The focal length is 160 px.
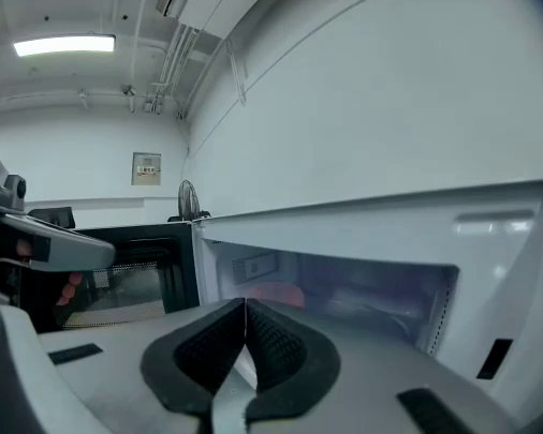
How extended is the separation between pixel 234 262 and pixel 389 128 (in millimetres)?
743

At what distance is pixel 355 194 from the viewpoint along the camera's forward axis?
26.65 inches

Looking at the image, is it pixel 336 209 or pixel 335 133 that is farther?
pixel 335 133

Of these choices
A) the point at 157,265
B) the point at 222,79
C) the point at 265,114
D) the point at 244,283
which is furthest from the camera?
the point at 222,79

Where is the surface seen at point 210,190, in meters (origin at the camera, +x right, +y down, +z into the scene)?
(-0.697, -0.313, 1.772)

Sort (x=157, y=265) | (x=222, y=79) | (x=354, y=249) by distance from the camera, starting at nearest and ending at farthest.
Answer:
(x=354, y=249), (x=157, y=265), (x=222, y=79)

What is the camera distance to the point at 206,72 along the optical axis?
1593mm

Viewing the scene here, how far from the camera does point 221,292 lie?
26.7 cm

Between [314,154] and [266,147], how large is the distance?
15.57 inches

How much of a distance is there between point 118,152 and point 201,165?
4.468 feet

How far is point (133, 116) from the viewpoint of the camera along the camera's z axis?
1.775 metres

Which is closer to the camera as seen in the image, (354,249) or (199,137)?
(354,249)

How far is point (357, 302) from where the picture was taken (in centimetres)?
31.6

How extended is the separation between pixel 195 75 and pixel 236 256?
8.850 ft

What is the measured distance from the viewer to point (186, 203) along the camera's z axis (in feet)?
4.376

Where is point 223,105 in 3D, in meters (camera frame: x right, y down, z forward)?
(-0.479, -1.198, 1.475)

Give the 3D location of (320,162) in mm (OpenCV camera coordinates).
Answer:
(249, -273, 789)

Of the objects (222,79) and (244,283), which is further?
(222,79)

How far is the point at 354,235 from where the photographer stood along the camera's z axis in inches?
3.09

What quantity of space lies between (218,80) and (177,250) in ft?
7.221

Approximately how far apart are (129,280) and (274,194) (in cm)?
92.1

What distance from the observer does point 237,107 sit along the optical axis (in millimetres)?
1284

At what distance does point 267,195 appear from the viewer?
3.580 feet
